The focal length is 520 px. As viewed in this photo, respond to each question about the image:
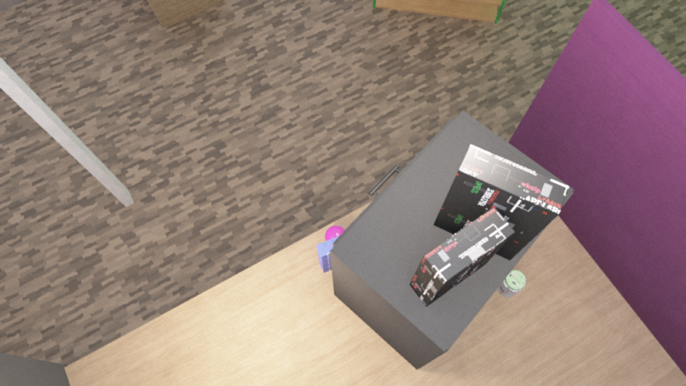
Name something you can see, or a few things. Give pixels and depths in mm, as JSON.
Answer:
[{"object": "box", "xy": [503, 193], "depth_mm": 880}, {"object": "jar", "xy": [512, 283], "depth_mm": 1442}]

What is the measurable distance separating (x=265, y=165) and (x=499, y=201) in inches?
74.94

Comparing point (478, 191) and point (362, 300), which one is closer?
point (478, 191)

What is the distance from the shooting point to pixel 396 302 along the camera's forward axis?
107.5 cm

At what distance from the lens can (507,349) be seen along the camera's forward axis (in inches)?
57.72

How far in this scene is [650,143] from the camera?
4.368 feet

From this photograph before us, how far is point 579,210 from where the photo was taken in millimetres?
1744

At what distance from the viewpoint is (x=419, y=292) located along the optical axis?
3.463 ft

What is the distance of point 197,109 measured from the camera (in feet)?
9.246

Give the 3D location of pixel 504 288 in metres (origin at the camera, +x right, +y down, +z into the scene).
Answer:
(0.461, 0.271, 1.470)

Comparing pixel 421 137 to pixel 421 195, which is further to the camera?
pixel 421 137

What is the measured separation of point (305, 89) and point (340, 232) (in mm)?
1508

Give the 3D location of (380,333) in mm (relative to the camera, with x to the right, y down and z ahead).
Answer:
(105, 389, 1432)

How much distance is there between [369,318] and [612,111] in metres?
0.863

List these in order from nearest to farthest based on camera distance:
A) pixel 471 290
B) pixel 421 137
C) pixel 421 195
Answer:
pixel 471 290 → pixel 421 195 → pixel 421 137

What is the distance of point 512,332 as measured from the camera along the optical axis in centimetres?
148.4

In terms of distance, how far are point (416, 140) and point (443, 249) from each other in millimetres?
1890

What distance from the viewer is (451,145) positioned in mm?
1219
